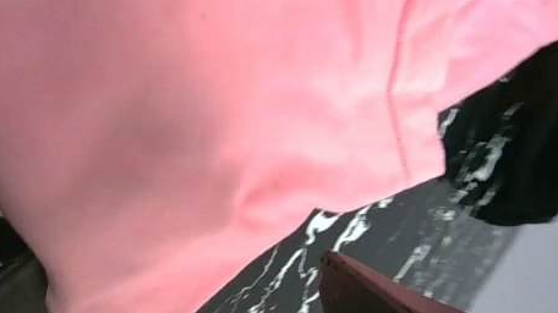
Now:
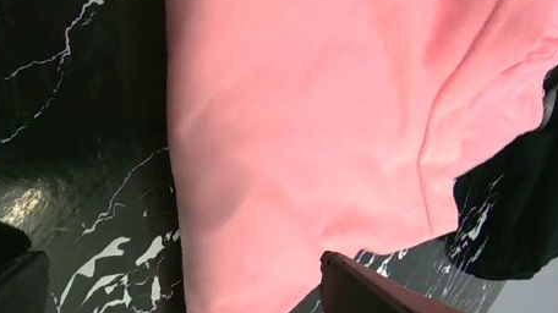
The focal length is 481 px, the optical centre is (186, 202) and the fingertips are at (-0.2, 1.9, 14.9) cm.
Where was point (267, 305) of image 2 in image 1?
[171, 294]
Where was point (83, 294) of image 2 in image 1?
out of view
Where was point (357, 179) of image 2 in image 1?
[295, 121]
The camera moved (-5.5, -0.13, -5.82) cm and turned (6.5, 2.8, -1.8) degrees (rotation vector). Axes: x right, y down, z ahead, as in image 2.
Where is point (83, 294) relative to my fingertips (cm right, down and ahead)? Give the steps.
In image 1: out of view, so can't triangulate
Depth: about 17.5 cm
Right of the camera = (x - centre x) * depth / focal length = (83 - 186) * 17.5 / 481 = -3.7 cm
Down from the camera = (y - centre y) * depth / focal length = (294 - 202) * 17.5 / 481 = 3.3 cm
Offset = (right, down, depth) - fingertips = (-3.7, 3.3, 17.5) - (-0.2, 1.9, 14.9) = (-3.5, 1.4, 2.6) cm
Between the fingers? no
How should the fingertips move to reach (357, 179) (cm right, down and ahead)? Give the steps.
In image 1: (295, 121)
Lens distortion: small
With the camera's turn undone = (295, 121) rotated by (-6.5, -2.8, 1.8) degrees = (271, 180)
Shift in x = 271 - 357 = -86 px
Pixels from centre = 271 - 186 = 85 px
Depth = (focal length * move right - pixels from centre * move ahead) / shift = (481 * (-5.5) - 85 * (-5.82)) / (-86) = (-2645.5 - (-494.7)) / (-86) = -2150.8 / (-86) = 25.0 cm
Right of the camera = (x - centre x) * depth / focal length = (357 - 186) * 25.0 / 481 = 8.9 cm
Down from the camera = (y - centre y) * depth / focal length = (179 - 202) * 25.0 / 481 = -1.2 cm
Offset = (right, down, depth) - fingertips = (8.9, -1.2, 25.0) - (-0.2, 1.9, 14.9) = (9.1, -3.1, 10.1) cm
Between the fingers? no
